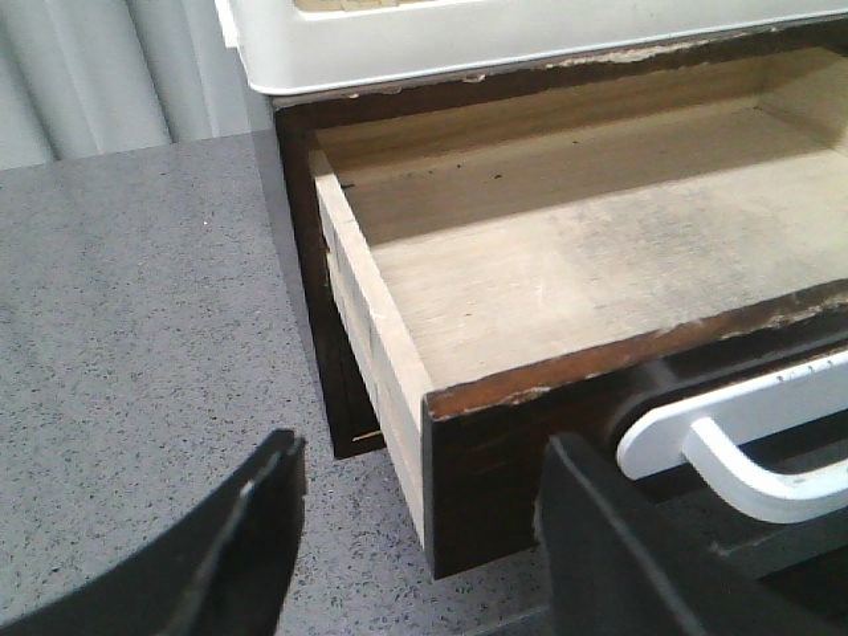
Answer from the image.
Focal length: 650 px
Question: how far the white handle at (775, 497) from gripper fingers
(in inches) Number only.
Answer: 4.1

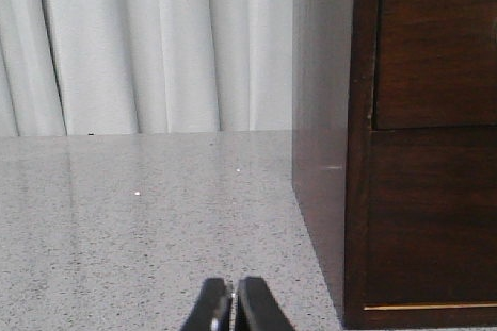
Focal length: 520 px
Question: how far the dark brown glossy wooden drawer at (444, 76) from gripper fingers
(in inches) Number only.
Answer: 7.6

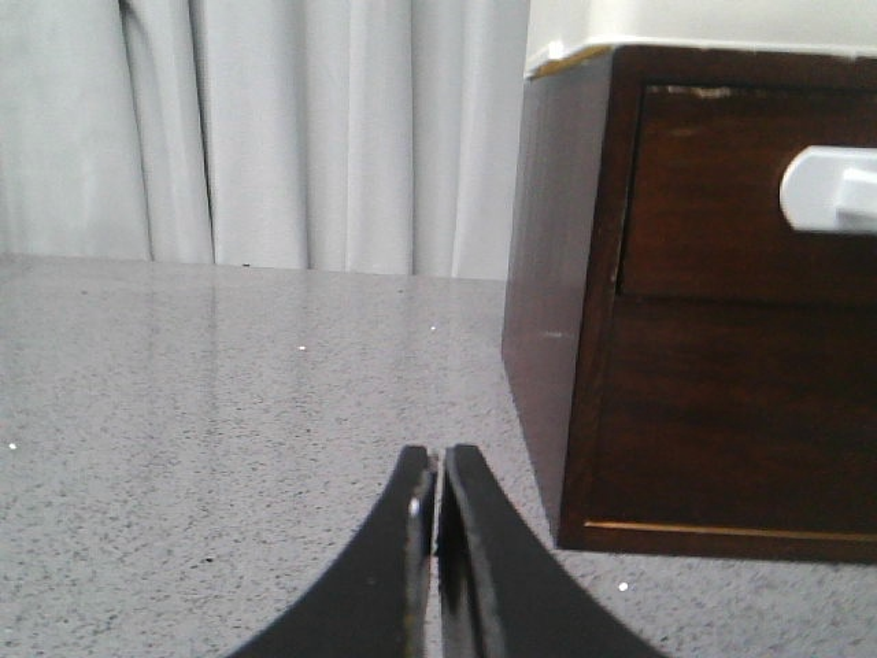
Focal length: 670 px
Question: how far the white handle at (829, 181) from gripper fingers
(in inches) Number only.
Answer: 8.6

